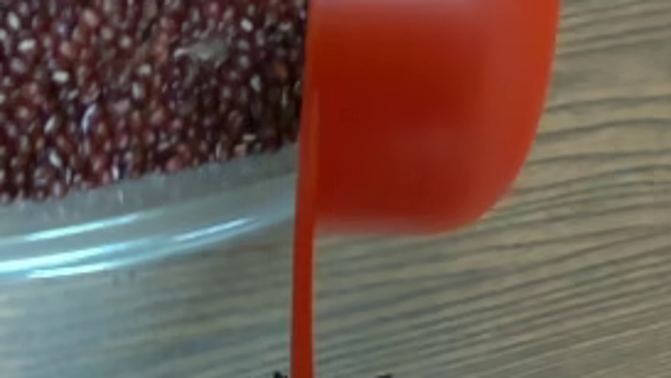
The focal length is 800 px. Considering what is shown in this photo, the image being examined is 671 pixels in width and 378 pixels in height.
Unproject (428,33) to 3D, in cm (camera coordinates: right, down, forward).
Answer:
(1.0, -1.6, 8.3)

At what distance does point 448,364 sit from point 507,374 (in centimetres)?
2.6

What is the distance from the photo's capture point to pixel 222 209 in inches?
8.98

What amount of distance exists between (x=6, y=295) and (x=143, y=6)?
118 millimetres

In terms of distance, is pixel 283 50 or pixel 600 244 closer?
pixel 283 50

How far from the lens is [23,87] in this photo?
0.25 metres

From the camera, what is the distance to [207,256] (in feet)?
0.98

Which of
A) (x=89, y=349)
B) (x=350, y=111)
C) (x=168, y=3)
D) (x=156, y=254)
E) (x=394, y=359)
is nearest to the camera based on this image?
(x=350, y=111)

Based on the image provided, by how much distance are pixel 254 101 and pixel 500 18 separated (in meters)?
0.18

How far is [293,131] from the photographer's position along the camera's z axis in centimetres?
26.2

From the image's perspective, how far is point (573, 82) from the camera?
314 mm

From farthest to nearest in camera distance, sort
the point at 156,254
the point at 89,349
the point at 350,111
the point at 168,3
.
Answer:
the point at 89,349, the point at 168,3, the point at 156,254, the point at 350,111

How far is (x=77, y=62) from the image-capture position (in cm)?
25.0

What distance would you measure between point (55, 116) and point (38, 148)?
11mm

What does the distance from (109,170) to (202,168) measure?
3.0 centimetres

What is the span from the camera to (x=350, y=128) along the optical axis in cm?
8.7

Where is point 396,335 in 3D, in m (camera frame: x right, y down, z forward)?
(0.024, 0.057, 0.318)

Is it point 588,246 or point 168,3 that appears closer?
point 168,3

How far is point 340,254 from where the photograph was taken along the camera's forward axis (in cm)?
30.7

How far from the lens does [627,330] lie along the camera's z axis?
33.7 centimetres

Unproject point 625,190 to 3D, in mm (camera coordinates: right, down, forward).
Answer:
(118, 0, 326)

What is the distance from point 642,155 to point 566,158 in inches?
1.32

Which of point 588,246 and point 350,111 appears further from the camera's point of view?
point 588,246
